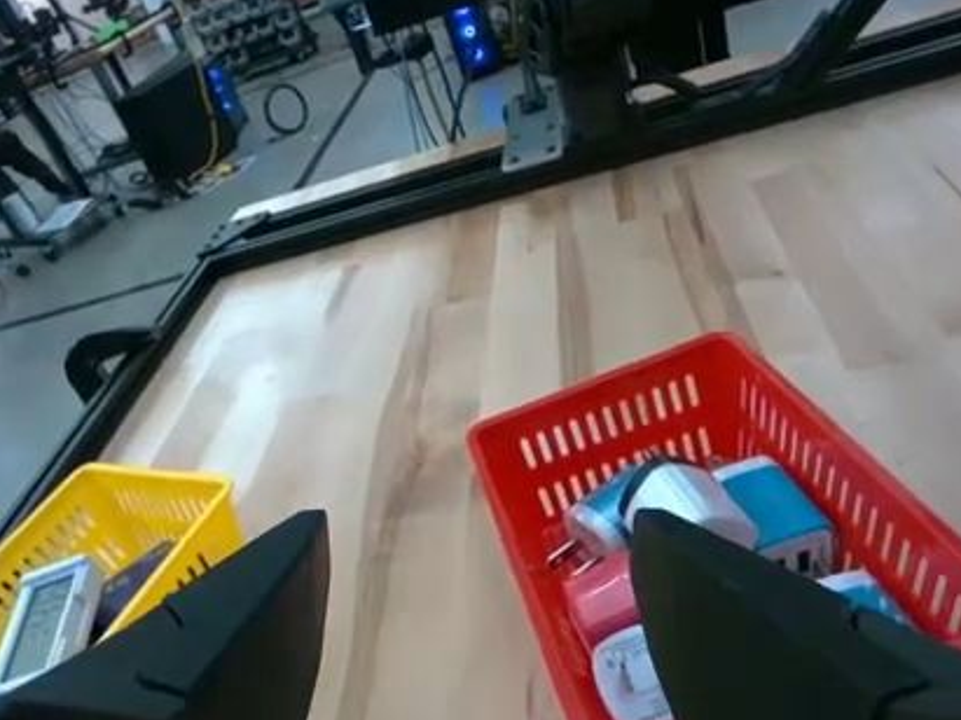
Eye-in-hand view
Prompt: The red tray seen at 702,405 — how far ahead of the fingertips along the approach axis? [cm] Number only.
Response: 19.6

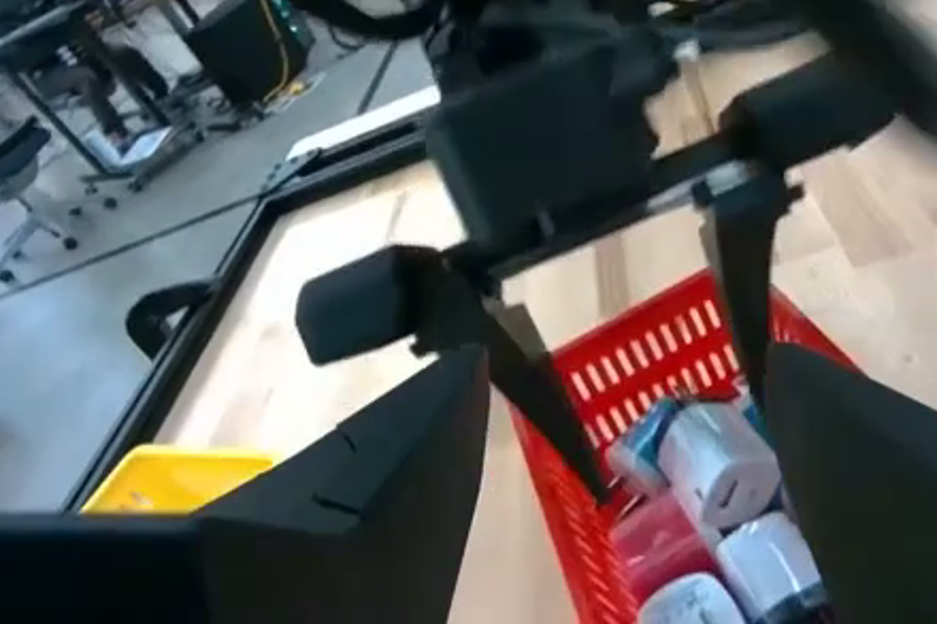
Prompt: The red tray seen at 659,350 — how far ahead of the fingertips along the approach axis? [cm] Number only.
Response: 16.3

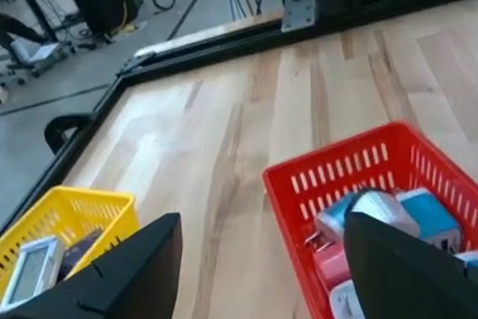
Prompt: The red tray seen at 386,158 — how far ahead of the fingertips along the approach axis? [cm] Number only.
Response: 19.4

